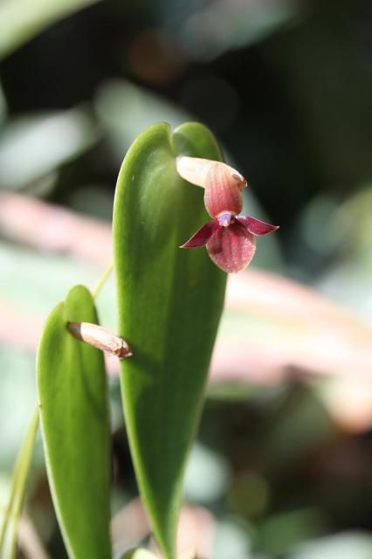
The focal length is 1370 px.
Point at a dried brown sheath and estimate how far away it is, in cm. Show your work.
Position in the image: (100, 339)
Edges: (67, 323), (131, 353)
Span in pixels = √((131 − 67)² + (353 − 323)²) = 71 px
Physical span ≈ 1.2 cm
Depth = focal length × physical span / span in pixels = 1370 × 1.2 / 71 = 23.2 cm
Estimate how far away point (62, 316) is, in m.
0.245
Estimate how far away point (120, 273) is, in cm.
23.9
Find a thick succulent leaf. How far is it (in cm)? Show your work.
Position in the image: (77, 430)
Edges: (69, 293), (90, 558)
Span in pixels = √((90 − 69)² + (558 − 293)²) = 266 px
Physical span ≈ 4.9 cm
Depth = focal length × physical span / span in pixels = 1370 × 4.9 / 266 = 25.2 cm
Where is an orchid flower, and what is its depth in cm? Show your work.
Position in the image: (223, 214)
Edges: (203, 159), (243, 268)
Span in pixels = √((243 − 203)² + (268 − 159)²) = 116 px
Physical span ≈ 1.9 cm
Depth = focal length × physical span / span in pixels = 1370 × 1.9 / 116 = 22.4 cm
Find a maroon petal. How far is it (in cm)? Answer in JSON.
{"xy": [231, 247], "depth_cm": 22.8}
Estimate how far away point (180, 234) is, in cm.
24.7
